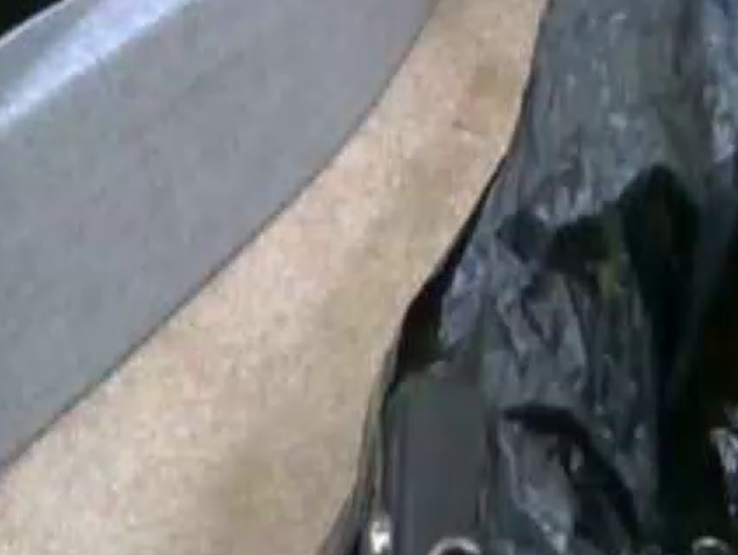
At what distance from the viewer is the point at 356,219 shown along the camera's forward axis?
2.231 feet

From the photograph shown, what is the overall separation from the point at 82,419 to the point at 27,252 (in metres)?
0.108

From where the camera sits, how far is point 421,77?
2.527ft

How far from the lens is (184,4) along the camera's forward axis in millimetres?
541

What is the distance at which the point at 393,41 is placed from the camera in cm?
74.5

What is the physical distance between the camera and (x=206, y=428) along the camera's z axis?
579mm

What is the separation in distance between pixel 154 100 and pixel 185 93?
2.5cm

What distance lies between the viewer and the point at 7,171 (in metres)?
0.490

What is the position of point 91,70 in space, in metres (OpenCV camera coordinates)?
(-0.156, -0.087, 0.508)

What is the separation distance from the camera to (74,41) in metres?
0.509

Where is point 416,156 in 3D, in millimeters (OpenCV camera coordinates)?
(42, -76, 718)

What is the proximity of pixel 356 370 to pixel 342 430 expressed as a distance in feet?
0.129

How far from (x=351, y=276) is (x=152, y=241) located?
0.146m

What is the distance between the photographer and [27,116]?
1.600 feet

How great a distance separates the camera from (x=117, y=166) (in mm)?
543

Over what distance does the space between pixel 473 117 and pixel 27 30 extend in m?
0.371

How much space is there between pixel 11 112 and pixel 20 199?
0.127 feet

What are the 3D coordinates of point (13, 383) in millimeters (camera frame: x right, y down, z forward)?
(-218, 50, 544)
